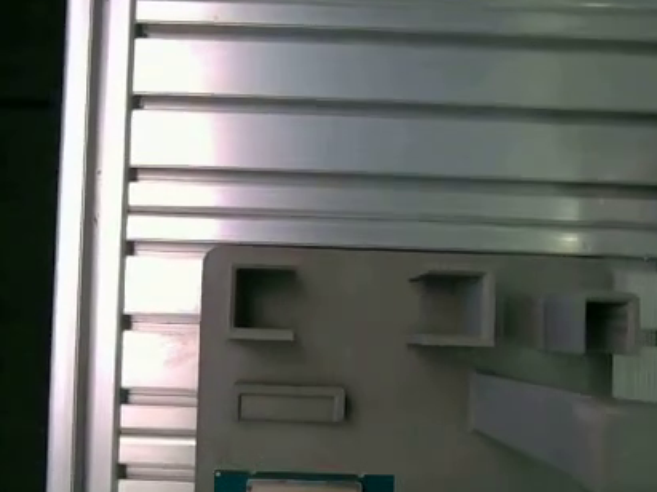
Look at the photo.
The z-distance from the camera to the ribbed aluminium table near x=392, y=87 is 14.0in.
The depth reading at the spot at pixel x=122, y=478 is 12.5in.
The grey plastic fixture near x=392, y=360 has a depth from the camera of 13.1in.
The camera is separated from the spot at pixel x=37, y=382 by 43.0in.
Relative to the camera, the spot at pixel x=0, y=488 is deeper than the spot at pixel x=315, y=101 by 28.0in.
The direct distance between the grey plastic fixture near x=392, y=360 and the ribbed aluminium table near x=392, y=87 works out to 5.8in.
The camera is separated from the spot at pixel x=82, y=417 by 12.7in.
